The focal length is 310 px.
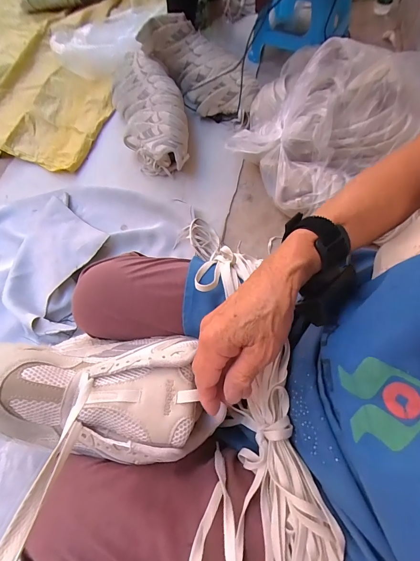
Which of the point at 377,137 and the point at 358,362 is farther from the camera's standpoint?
the point at 377,137

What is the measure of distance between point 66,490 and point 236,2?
1.852 metres

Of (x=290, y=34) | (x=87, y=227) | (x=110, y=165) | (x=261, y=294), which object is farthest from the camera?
(x=290, y=34)

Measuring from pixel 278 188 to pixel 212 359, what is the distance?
688 mm

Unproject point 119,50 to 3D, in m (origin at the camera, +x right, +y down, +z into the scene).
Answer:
(-0.361, -0.910, 1.215)

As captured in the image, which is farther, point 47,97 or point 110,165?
point 47,97

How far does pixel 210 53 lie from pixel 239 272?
1.048 metres

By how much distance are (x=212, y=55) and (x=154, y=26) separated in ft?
0.681

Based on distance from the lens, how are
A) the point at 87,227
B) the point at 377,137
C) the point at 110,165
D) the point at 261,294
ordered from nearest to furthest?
the point at 261,294
the point at 377,137
the point at 87,227
the point at 110,165

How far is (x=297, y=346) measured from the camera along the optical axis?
0.343m

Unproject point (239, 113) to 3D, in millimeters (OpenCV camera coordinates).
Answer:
(104, -582, 1068)

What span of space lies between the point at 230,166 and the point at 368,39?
0.973 m

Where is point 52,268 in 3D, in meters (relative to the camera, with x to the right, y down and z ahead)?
(-0.414, -0.031, 0.807)

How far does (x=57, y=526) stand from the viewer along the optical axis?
9.73 inches

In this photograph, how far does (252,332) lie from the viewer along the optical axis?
0.779 feet

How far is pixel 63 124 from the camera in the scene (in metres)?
1.155

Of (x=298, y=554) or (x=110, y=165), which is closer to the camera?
(x=298, y=554)

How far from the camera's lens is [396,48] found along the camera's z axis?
4.434ft

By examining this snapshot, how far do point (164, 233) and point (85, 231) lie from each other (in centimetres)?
22.9

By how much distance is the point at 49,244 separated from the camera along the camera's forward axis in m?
0.830

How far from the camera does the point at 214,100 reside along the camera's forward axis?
1.049 meters

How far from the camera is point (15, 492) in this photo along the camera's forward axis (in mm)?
446

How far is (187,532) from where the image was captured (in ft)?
0.848
